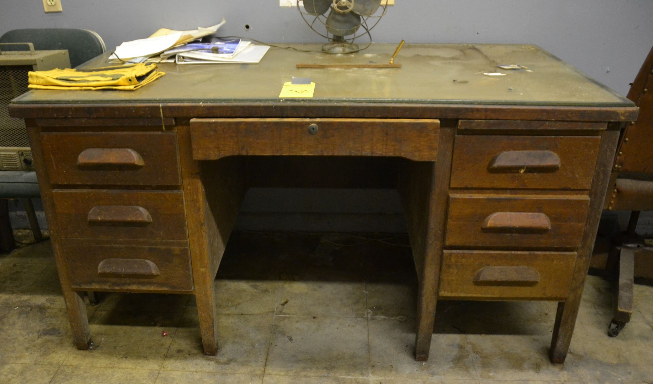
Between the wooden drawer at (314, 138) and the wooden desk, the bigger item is the wooden desk.
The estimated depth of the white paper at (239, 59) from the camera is 2.20 m.
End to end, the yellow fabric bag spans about 0.34 m.
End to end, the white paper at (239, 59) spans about 0.27 m.
